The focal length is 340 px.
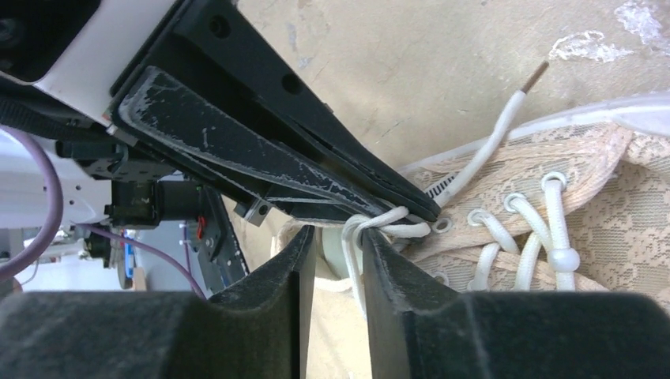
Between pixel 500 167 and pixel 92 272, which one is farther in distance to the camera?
pixel 92 272

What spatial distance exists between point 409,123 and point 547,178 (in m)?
0.12

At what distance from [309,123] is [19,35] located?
0.09m

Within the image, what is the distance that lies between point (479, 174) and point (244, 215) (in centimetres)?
12.3

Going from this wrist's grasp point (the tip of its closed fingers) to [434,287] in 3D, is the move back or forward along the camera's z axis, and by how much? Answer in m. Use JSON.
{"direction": "back", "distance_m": 0.069}

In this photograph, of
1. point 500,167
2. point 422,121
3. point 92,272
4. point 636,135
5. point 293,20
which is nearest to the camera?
point 636,135

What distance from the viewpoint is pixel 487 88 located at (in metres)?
0.20

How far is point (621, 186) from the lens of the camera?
0.15 meters

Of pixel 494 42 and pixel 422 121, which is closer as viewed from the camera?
pixel 494 42

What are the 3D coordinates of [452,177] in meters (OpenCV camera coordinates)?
(0.050, -0.008, 0.154)

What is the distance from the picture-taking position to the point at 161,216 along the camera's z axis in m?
0.49

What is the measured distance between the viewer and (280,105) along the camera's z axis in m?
0.13

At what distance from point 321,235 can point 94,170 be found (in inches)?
6.90

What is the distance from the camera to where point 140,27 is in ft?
0.40

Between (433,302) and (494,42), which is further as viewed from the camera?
(494,42)

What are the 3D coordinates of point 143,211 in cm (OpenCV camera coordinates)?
(-26.6, 2.1, 45.8)

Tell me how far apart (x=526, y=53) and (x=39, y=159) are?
31.4cm

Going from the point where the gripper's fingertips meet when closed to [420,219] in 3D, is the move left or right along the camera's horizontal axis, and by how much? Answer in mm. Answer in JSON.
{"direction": "right", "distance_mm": 37}

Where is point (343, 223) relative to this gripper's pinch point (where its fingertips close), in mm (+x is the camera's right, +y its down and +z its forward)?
(3, -1, 24)

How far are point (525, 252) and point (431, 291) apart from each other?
0.236 ft

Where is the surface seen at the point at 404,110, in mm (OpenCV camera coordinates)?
(45, -61, 244)

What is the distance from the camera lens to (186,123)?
0.400ft

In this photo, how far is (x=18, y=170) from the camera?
0.34 m

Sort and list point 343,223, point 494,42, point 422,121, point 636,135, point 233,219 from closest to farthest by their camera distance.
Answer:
point 636,135, point 343,223, point 494,42, point 422,121, point 233,219

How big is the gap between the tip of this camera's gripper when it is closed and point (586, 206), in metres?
0.12

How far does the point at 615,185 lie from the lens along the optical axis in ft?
0.49

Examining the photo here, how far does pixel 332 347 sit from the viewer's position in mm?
310
